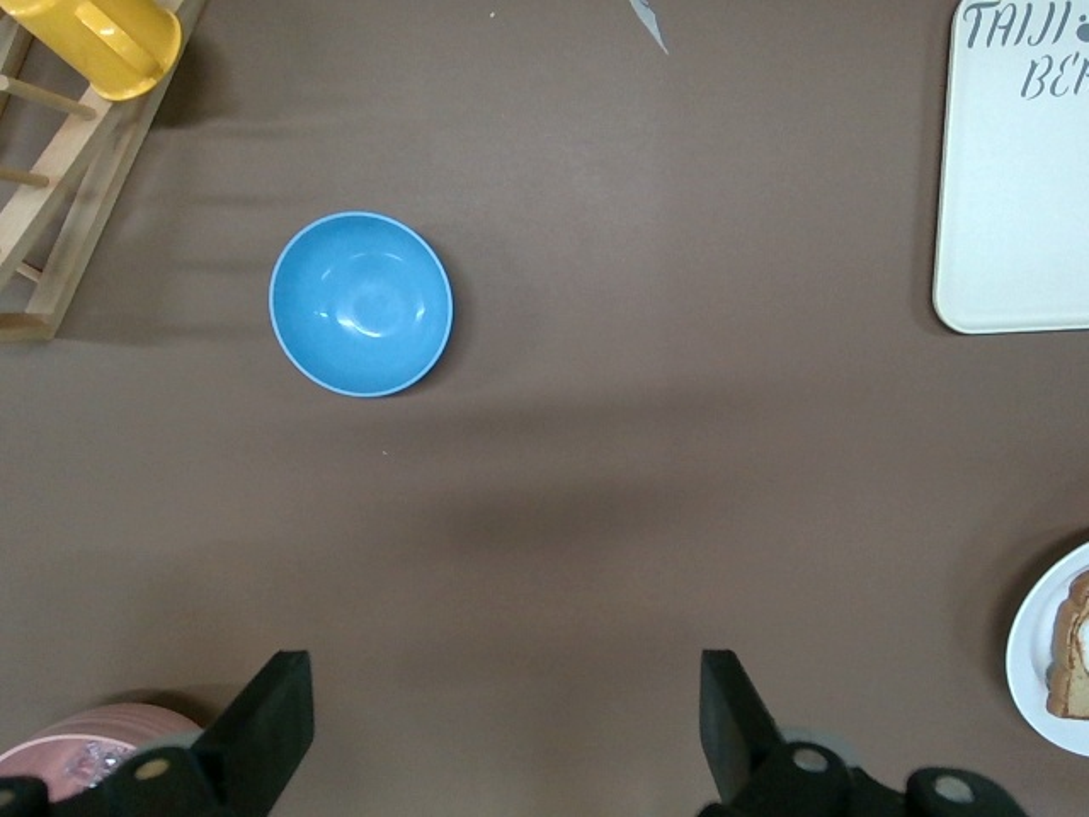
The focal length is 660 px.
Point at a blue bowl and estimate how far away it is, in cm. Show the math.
Position in the image: (361, 302)
Edge pixels: (269, 304), (451, 304)
Span in pixels = 451 - 269 = 182 px
Real span: about 13.3 cm
Distance from the camera = focal length * real span / span in pixels = 660 * 13.3 / 182 = 48.2 cm
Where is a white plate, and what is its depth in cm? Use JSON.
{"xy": [1033, 625], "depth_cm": 58.1}
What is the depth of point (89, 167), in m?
0.49
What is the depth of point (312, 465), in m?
0.56
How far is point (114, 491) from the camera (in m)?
0.56
